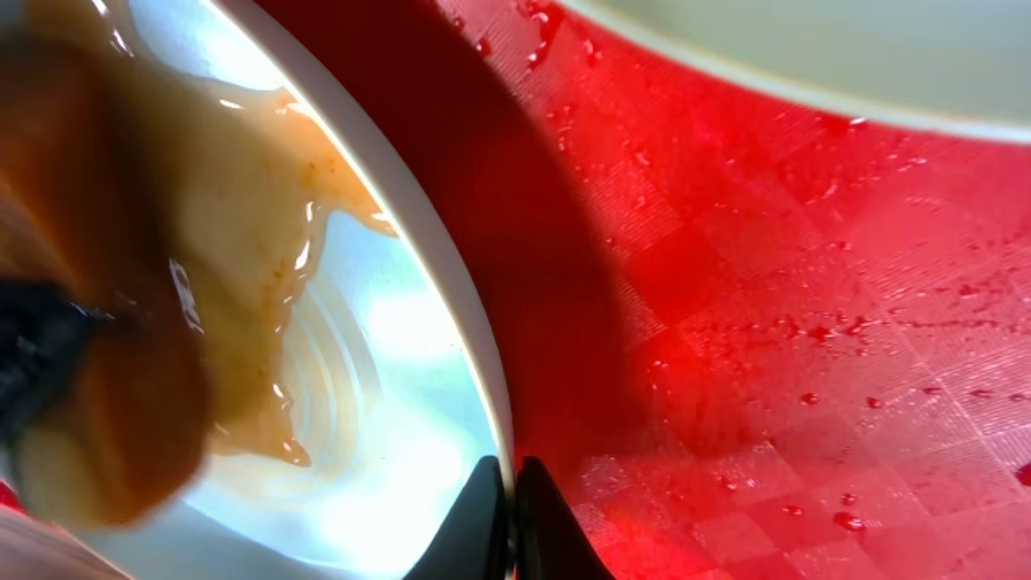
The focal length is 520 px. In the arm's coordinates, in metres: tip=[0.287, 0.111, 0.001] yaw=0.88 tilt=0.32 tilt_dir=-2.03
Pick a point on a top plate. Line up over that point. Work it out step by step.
Top plate: at (914, 63)
Going straight down, the gripper lands at: (528, 434)
Offset right in the picture ≈ 0.044 m
Offset up in the picture ≈ 0.070 m
Picture right, in the arm's axes = (cos(yaw), sin(yaw)) = (cos(0.88), sin(0.88)) = (0.637, 0.771)
Picture up, in the arm's axes = (-sin(yaw), cos(yaw)) = (-0.771, 0.637)
Move = offset right · picture right + offset up · picture up = 0.044 · (0.637, 0.771) + 0.070 · (-0.771, 0.637) = (-0.026, 0.079) m
Target = tip + move = (0.287, 0.111) + (-0.026, 0.079) = (0.261, 0.190) m
Length of the move = √((-0.026)² + 0.079²) = 0.083 m
Lined up to begin with (within 0.02 m)? 0.083 ≥ 0.02, so no
